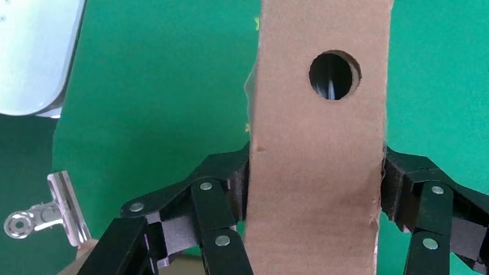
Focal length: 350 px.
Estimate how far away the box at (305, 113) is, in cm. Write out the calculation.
Actual size ≈ 5.0 cm
Opposite edges: (253, 110), (385, 119)
Size in the image = √((385 - 253)² + (119 - 110)²) = 132 px
Distance = focal length · actual size / size in the image = 350 · 5.0 / 132 = 13.3 cm
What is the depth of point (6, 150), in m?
0.420
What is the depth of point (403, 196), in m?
0.125
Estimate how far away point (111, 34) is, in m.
0.398
